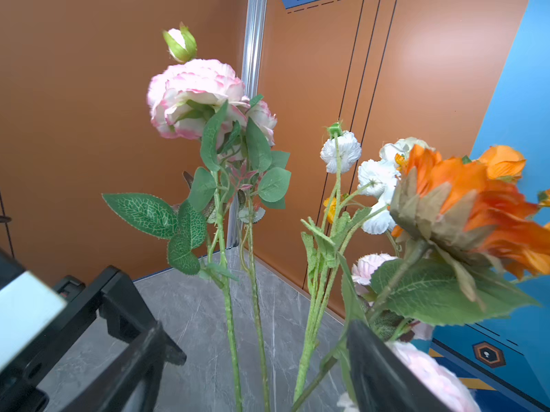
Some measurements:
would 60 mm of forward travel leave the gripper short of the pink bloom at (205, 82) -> yes
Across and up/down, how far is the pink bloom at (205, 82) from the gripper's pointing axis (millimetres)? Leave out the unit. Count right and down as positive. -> [-35, -83]
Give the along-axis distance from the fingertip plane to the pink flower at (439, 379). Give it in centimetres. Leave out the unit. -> 0.6
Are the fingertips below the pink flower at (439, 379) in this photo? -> no
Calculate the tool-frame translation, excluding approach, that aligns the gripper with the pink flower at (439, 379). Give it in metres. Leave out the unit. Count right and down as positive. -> [+0.098, +0.048]
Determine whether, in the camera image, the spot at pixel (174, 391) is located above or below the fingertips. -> below
